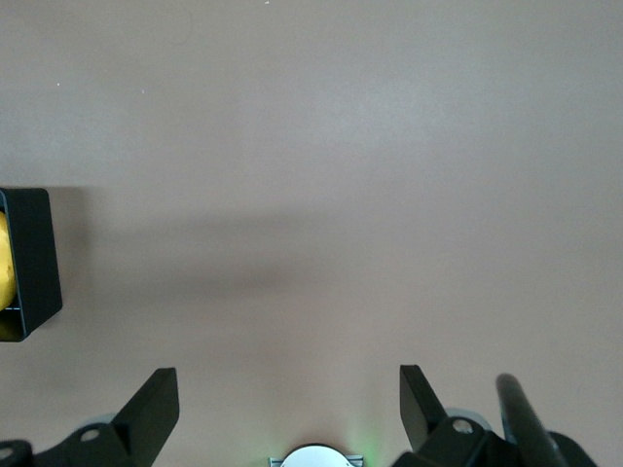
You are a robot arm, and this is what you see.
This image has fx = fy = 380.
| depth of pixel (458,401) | 70.2 centimeters |
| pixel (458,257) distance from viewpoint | 64.5 centimeters |
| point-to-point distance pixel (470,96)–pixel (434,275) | 29.9 centimeters |
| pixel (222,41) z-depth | 58.4 centimeters |
